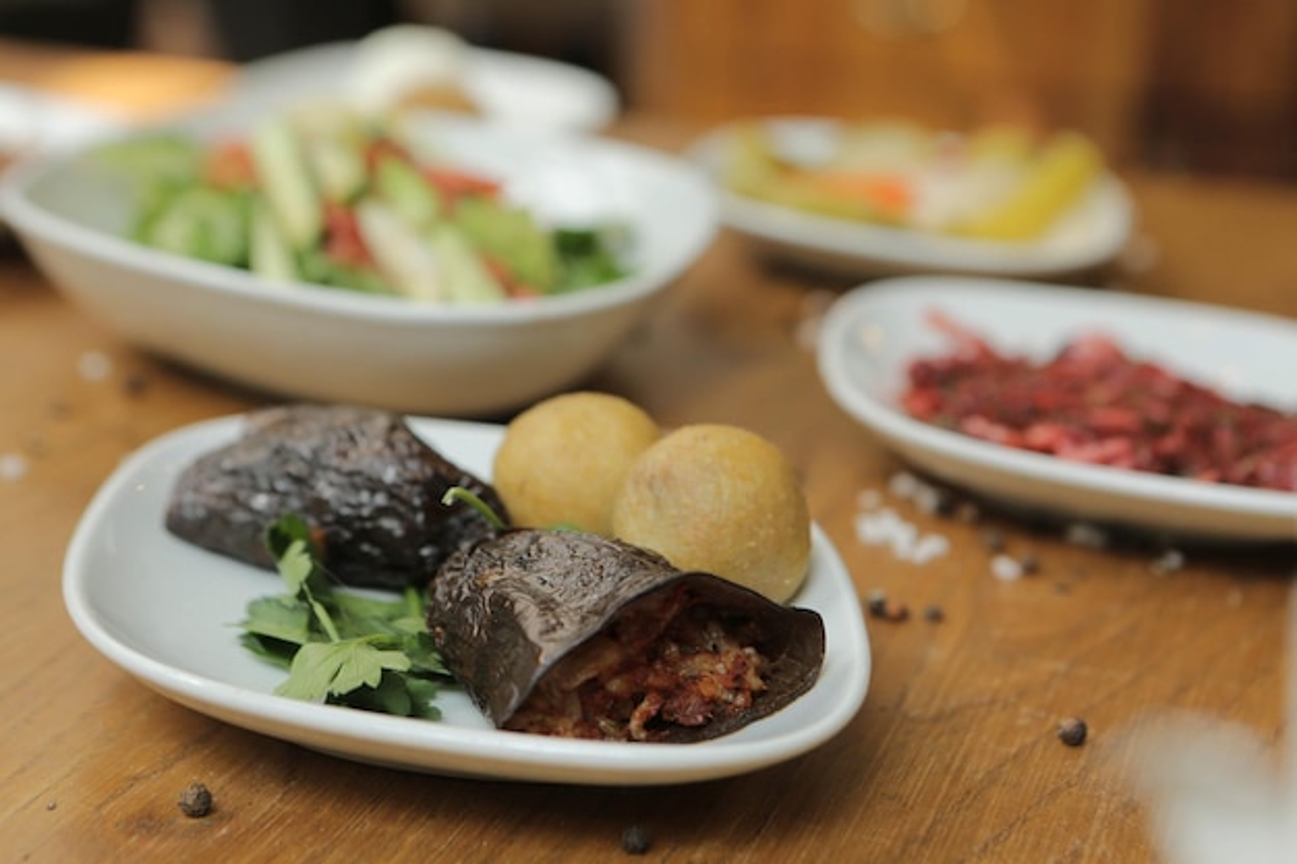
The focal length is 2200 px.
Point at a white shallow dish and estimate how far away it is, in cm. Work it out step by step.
Location: (231, 684)
Edges: (63, 585), (833, 734)
Size in pixels = √((833 − 63)² + (734 − 585)²) = 784 px
Physical size ≈ 19.3 cm
Depth = focal length × physical size ÷ size in pixels = 2200 × 19.3 ÷ 784 = 54.2 cm
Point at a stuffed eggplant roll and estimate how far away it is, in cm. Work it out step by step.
Location: (614, 641)
Edges: (431, 612), (817, 674)
Size in pixels = √((817 − 431)² + (674 − 612)²) = 391 px
Physical size ≈ 9.2 cm
Depth = focal length × physical size ÷ size in pixels = 2200 × 9.2 ÷ 391 = 51.8 cm
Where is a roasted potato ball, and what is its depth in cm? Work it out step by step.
Location: (719, 508)
Edges: (632, 467), (809, 550)
Size in pixels = √((809 − 632)² + (550 − 467)²) = 195 px
Physical size ≈ 4.9 cm
Depth = focal length × physical size ÷ size in pixels = 2200 × 4.9 ÷ 195 = 55.3 cm
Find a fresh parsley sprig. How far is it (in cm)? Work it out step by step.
Location: (342, 637)
Edges: (266, 541), (440, 711)
Size in pixels = √((440 − 266)² + (711 − 541)²) = 243 px
Physical size ≈ 6.0 cm
Depth = focal length × physical size ÷ size in pixels = 2200 × 6.0 ÷ 243 = 54.3 cm
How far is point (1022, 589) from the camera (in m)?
0.643
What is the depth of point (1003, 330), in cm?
80.9
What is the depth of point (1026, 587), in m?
0.644
